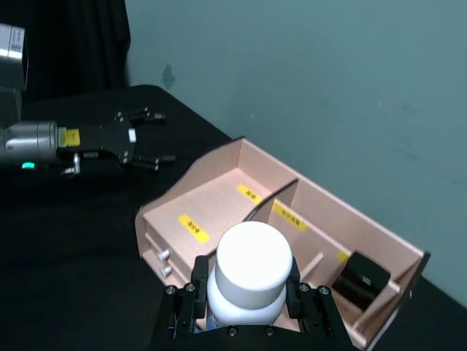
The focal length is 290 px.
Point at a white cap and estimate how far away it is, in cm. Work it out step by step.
Pixel: (253, 266)
Edge pixels: (251, 309), (256, 222)
Size in pixels = √((256 - 251)² + (309 - 222)²) = 87 px
Actual size ≈ 3.8 cm
Distance from the camera = focal length · actual size / size in pixels = 290 · 3.8 / 87 = 12.7 cm
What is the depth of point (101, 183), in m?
0.516
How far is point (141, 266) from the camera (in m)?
0.396
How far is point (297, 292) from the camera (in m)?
0.140
